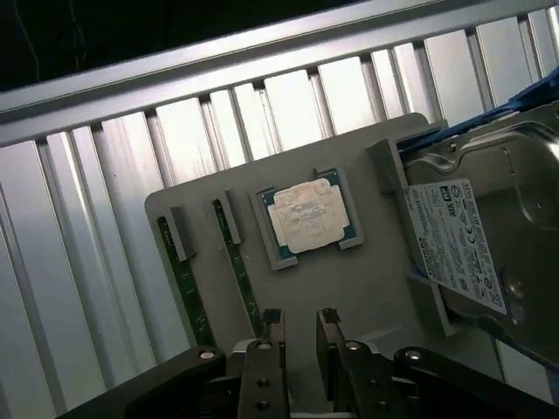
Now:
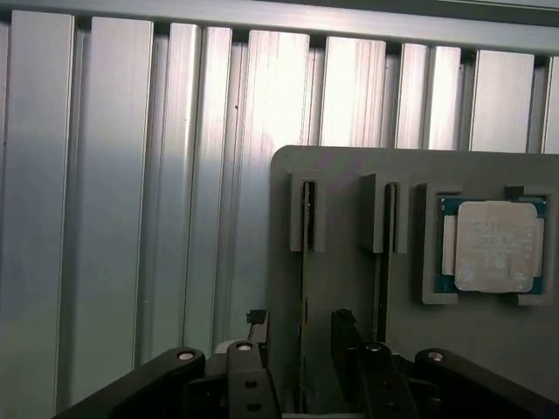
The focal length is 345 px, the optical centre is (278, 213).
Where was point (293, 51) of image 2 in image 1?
[135, 126]
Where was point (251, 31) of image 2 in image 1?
[103, 123]
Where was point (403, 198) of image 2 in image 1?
[226, 206]
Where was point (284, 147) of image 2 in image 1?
[149, 194]
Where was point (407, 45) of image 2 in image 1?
[213, 94]
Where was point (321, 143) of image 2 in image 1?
[176, 182]
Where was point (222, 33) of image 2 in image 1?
[83, 131]
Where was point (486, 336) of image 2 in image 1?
[334, 277]
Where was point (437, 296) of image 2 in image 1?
[282, 262]
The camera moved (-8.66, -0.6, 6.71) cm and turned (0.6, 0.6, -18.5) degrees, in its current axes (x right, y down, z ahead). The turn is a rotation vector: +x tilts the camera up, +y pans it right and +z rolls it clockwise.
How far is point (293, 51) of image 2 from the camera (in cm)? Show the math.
Same point in image 1: (135, 126)
Lens distortion: small
With the camera's turn undone = (135, 126) rotated by (-0.6, -0.6, 18.5) degrees = (166, 88)
Disparity in x = 166 - 293 = -127 px
Pixels from centre = 166 - 278 = -112 px
Depth = (focal length * move right - pixels from centre * move ahead) / disparity = (345 * (-8.66) - (-112) * 6.71) / (-127) = (-2987.7 - (-751.52)) / (-127) = -2236.18 / (-127) = 17.6 cm
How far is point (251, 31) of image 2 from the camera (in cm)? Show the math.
Same point in image 1: (103, 123)
Lens distortion: small
With the camera's turn undone = (103, 123) rotated by (-0.6, -0.6, 18.5) degrees = (136, 75)
Disparity in x = 136 - 251 = -115 px
Pixels from centre = 136 - 278 = -142 px
Depth = (focal length * move right - pixels from centre * move ahead) / disparity = (345 * (-8.66) - (-142) * 6.71) / (-115) = (-2987.7 - (-952.82)) / (-115) = -2034.88 / (-115) = 17.7 cm
